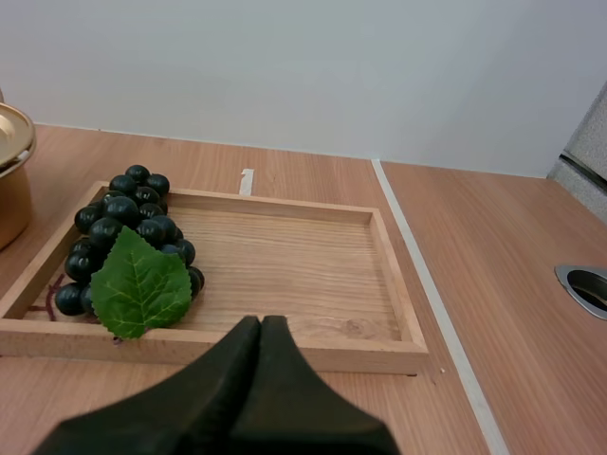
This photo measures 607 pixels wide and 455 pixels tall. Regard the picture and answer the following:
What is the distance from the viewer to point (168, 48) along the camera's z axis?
0.401 meters

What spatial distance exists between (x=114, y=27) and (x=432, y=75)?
0.357 metres

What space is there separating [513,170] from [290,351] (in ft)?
1.750

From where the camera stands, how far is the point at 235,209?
34.2 cm

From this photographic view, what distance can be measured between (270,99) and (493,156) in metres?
0.313

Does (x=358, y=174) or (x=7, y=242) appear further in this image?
(x=358, y=174)

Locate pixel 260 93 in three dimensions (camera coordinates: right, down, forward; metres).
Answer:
(-0.054, -0.164, 0.437)

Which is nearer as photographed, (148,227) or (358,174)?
(148,227)

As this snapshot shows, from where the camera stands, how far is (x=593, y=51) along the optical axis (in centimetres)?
42.5

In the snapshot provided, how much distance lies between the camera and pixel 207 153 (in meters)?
0.448

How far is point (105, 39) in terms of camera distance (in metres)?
0.391

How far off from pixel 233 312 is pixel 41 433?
0.391 ft

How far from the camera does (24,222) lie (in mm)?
292

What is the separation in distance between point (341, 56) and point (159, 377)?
1.215 feet

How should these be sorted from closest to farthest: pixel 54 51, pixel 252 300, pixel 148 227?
pixel 148 227 → pixel 252 300 → pixel 54 51

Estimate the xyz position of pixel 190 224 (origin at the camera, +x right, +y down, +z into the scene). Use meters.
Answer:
(-0.101, -0.006, 0.322)

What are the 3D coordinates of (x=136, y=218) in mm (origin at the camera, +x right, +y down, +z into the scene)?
(-112, -8, 242)

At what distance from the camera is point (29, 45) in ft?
1.286

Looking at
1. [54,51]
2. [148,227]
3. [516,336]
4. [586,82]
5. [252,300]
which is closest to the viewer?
[148,227]

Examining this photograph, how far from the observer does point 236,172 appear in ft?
1.380

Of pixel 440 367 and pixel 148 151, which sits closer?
pixel 440 367

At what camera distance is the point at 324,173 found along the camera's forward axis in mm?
446

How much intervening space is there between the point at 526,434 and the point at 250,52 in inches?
16.62
